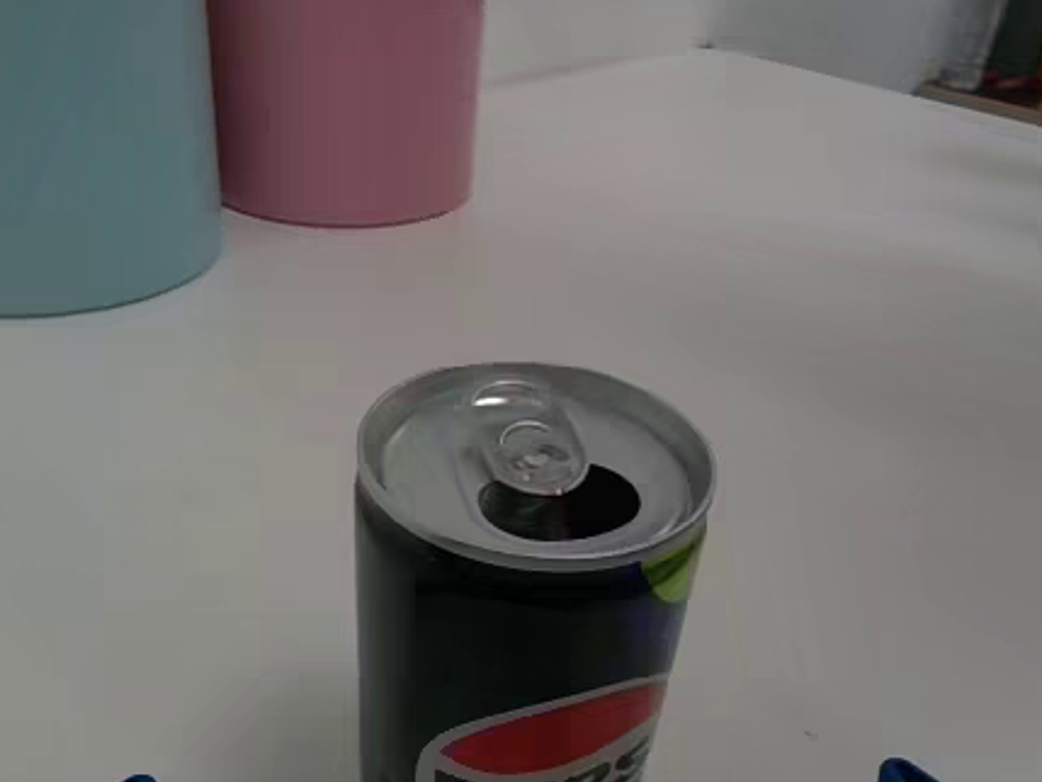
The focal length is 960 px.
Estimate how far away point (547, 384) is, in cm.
15.3
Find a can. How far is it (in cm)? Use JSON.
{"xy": [535, 669], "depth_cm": 13.0}
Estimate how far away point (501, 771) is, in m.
0.14
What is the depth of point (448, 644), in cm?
13.0
